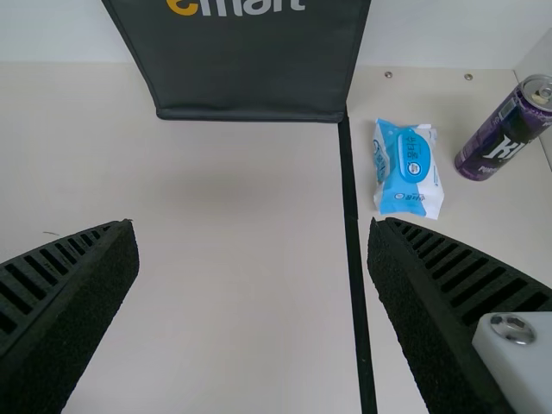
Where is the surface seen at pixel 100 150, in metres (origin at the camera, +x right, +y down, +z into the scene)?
(-0.266, -0.085, 0.508)

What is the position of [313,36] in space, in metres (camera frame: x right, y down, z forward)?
(0.044, -0.203, 0.402)

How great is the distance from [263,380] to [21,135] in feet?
1.662

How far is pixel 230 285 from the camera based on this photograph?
0.426 meters

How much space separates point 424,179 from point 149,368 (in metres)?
0.405

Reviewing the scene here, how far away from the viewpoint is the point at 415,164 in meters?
0.440

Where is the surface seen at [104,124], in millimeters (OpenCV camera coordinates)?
(-270, -129, 528)

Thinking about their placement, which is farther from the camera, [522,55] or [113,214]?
[522,55]

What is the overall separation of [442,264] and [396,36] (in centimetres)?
55.9

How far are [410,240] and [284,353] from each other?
13.16 inches

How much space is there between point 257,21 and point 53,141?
365 millimetres

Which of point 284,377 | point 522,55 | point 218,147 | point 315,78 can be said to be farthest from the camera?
point 522,55

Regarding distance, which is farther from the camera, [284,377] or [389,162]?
[389,162]

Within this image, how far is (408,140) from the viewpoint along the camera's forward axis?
0.453m

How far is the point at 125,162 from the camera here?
1.639 feet

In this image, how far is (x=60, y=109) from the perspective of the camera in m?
0.539

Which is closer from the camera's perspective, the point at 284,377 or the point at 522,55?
the point at 284,377

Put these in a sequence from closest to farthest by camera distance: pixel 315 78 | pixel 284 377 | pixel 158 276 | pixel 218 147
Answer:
pixel 284 377 → pixel 158 276 → pixel 315 78 → pixel 218 147

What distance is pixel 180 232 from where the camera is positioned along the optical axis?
0.455 m

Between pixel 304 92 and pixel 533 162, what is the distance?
0.366 m

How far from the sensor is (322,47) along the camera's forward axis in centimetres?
41.7

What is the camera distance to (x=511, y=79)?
22.95 inches

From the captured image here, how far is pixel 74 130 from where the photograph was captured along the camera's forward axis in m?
0.523
